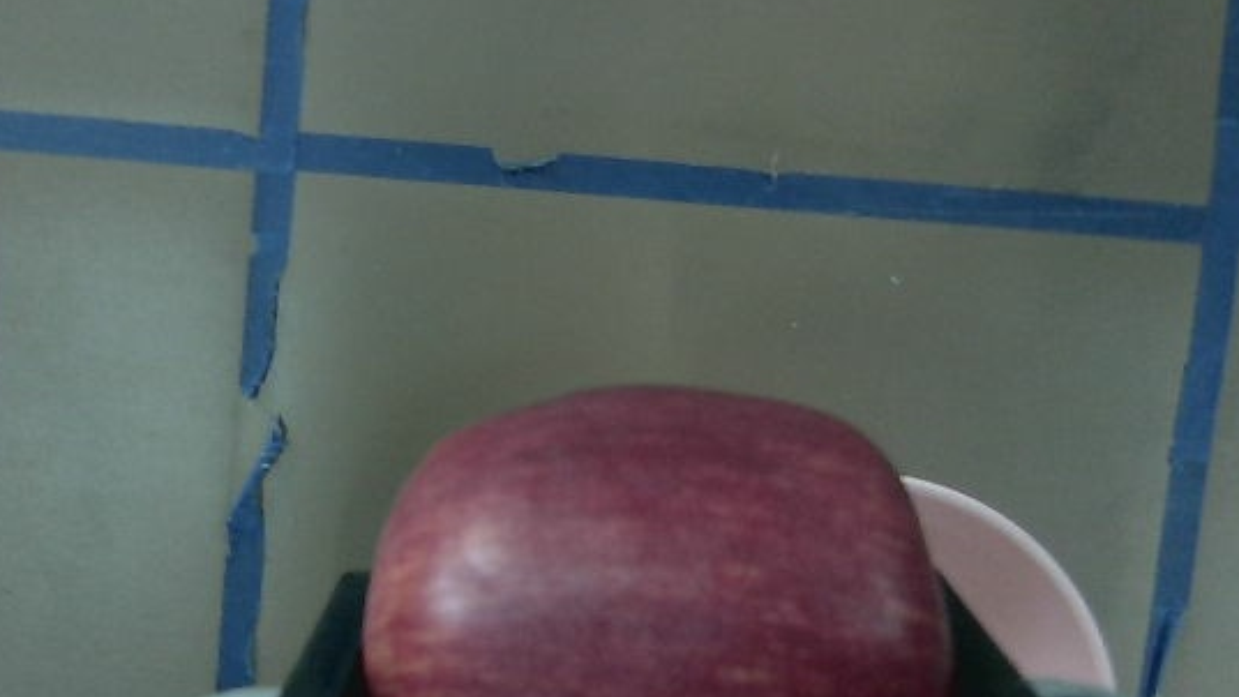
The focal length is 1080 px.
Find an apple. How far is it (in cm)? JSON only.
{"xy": [658, 658], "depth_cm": 11.4}
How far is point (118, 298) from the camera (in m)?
0.275
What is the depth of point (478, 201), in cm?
27.6
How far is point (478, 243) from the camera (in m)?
0.277
